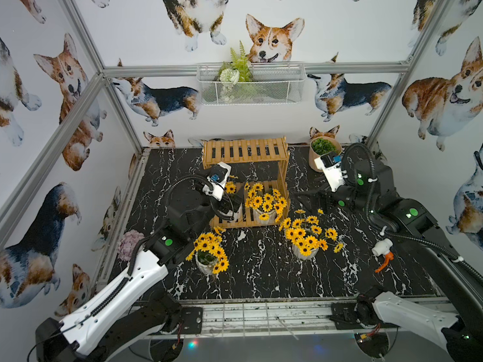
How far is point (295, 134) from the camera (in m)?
1.247
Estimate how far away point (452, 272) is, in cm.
41.5
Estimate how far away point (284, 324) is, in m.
0.747
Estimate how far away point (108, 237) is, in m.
0.989
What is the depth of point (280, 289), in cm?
81.0
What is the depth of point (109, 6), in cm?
78.7
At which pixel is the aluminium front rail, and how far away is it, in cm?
(308, 317), 76.7 cm
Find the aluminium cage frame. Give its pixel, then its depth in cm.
(80, 107), 78.7 cm
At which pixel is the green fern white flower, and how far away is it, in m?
(238, 70), 0.835 m
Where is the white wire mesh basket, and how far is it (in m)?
(279, 83), 0.860 m
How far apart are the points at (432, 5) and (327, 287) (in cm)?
100.9
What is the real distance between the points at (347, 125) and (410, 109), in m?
0.270
